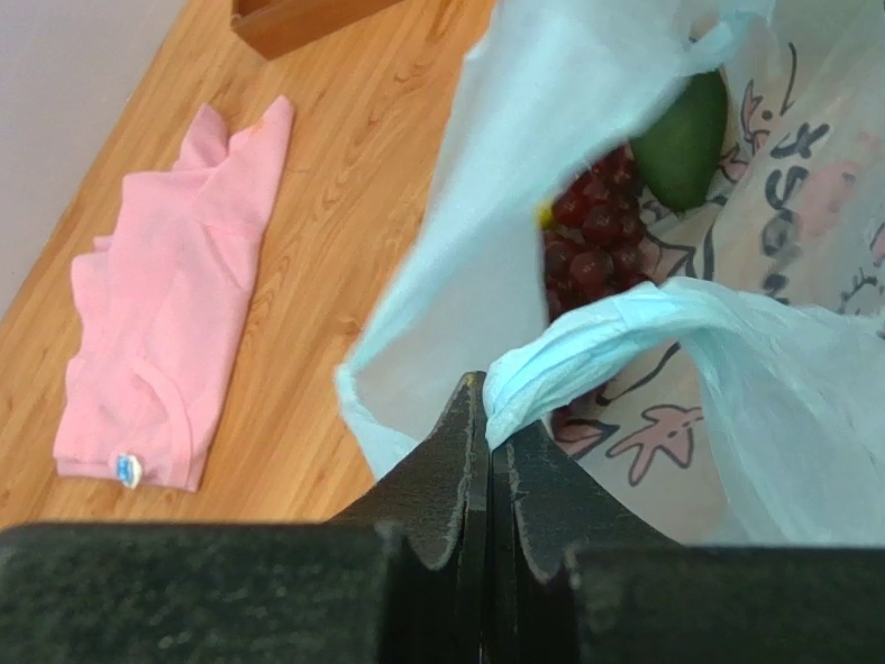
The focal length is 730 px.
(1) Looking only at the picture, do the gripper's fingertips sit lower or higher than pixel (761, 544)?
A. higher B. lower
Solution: A.
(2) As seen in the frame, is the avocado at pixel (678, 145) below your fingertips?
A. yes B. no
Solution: B.
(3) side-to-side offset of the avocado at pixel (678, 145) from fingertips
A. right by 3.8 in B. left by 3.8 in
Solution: A.
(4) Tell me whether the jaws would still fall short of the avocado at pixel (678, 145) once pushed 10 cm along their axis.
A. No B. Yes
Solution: B.
